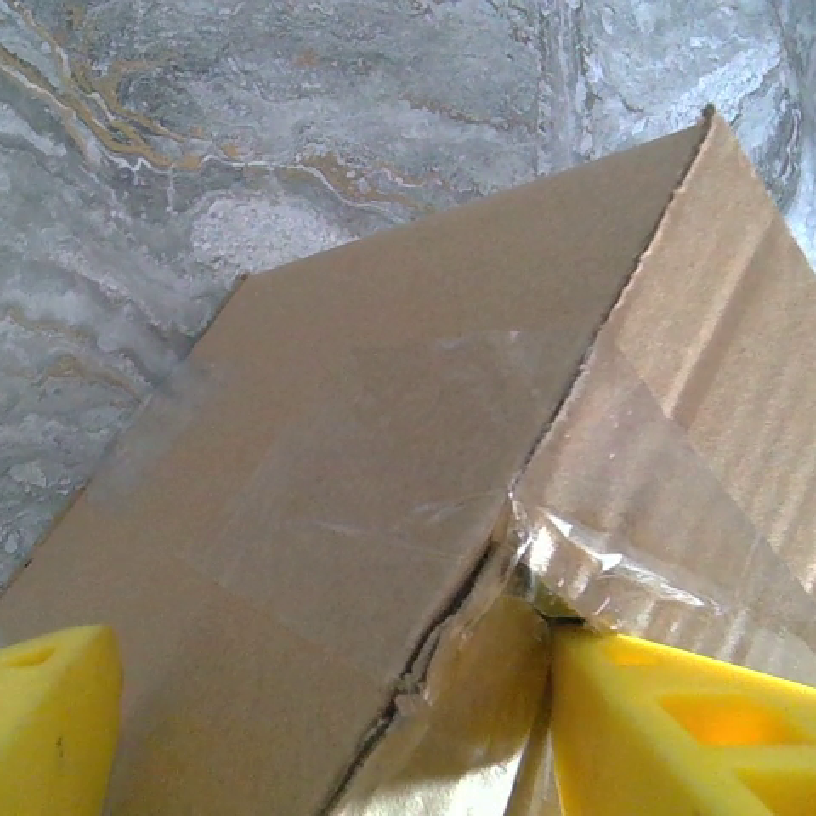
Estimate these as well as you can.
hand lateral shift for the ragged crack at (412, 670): 1.0 centimetres right
